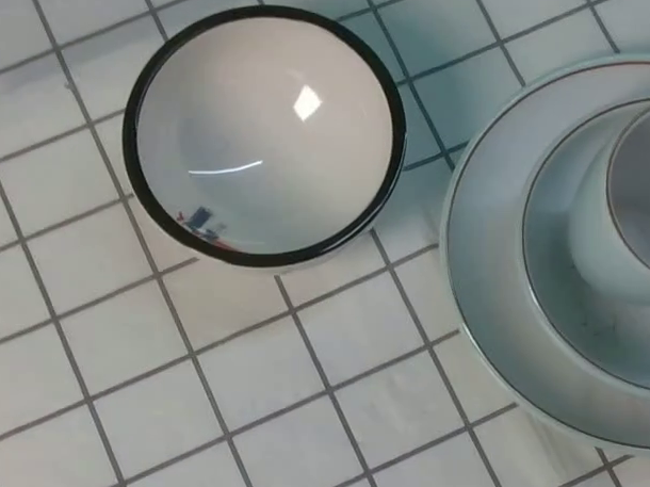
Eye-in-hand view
Side to side, the width of the black-rimmed white cup @ (265,115) is about 0.11 m.
